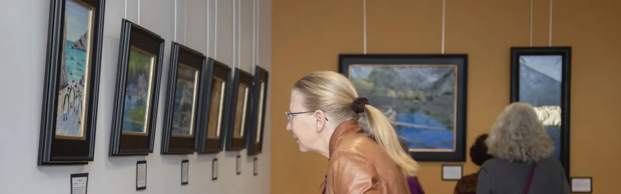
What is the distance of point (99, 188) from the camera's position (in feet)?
14.4

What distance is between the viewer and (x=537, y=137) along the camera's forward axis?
6426mm

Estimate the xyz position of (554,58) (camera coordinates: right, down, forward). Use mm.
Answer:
(2572, -409, 9297)

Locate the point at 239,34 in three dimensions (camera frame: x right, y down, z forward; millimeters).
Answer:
(-638, -557, 7891)

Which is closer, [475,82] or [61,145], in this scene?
[61,145]

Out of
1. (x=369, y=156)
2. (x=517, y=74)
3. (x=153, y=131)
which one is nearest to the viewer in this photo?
(x=369, y=156)

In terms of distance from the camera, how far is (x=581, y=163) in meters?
9.43

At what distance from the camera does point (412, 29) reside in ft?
31.1

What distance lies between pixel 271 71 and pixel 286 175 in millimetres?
1144

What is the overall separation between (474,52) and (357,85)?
4.31ft

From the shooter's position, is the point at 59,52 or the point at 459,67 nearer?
the point at 59,52

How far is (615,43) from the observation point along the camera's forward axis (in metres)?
9.38

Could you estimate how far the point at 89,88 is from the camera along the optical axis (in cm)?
400

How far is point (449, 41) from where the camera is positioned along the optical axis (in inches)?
372

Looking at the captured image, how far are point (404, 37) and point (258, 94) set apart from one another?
6.16 feet

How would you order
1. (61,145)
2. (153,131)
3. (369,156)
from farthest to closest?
(153,131) > (61,145) > (369,156)

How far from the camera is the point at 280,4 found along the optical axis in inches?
378

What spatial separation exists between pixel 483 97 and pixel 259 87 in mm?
2551

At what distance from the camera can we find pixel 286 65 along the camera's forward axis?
9.56 meters

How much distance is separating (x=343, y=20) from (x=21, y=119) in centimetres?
638

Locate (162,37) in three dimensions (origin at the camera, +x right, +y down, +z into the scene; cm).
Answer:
(-91, -36, 543)

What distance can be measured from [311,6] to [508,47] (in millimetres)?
2158

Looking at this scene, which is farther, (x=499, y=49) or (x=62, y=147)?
(x=499, y=49)
